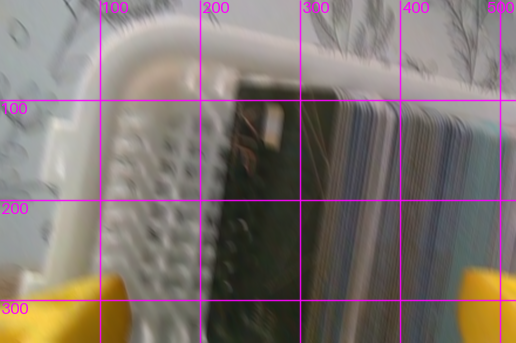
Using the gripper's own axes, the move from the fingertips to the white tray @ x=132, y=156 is 0.048 metres left, 0.003 metres up and 0.053 metres forward.
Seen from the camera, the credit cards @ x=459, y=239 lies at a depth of 0.115 metres.
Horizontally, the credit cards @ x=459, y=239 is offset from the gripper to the right.
